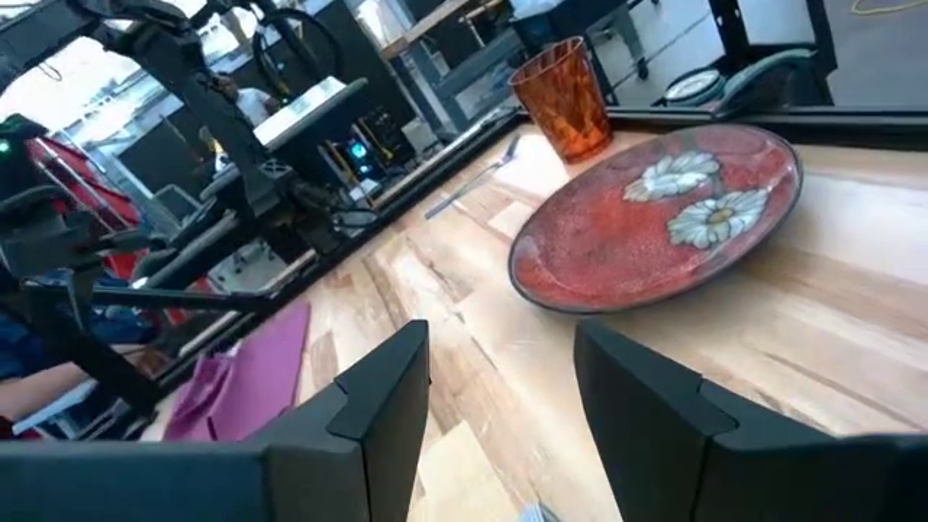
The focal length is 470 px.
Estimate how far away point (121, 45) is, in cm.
57.3
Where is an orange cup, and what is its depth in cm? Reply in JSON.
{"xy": [553, 81], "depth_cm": 51.0}
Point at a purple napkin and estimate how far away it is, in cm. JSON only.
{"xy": [239, 390], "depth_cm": 56.5}
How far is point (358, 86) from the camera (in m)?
1.246
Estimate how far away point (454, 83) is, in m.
3.317
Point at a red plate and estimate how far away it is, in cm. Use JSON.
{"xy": [653, 222], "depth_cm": 36.1}
